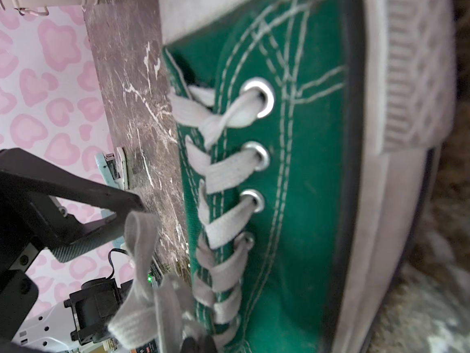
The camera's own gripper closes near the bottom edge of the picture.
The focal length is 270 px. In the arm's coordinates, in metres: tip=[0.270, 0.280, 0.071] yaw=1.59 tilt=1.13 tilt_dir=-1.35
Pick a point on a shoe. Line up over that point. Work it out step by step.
Shoe: at (311, 62)
Going straight down, the gripper lands at: (271, 311)
Gap right in the picture: about -0.006 m (as if seen from straight overhead; perspective puts the point's pixel right of the landing spot)
Gap up in the picture: about 0.084 m
Picture right, in the arm's axes = (cos(yaw), sin(yaw)) = (cos(1.59), sin(1.59)) = (-0.019, 1.000)
Picture up, in the arm's axes = (-sin(yaw), cos(yaw)) = (-1.000, -0.019)
Move = gap right * picture right + gap up * picture up = -0.006 * (-0.019, 1.000) + 0.084 * (-1.000, -0.019) = (-0.084, -0.008) m
Target = tip + move = (0.270, 0.280) + (-0.084, -0.008) = (0.186, 0.272) m
Distance to move = sqrt((-0.084)^2 + (-0.008)^2) = 0.084 m
Already lined up (within 0.02 m)? 0.084 >= 0.02, so no
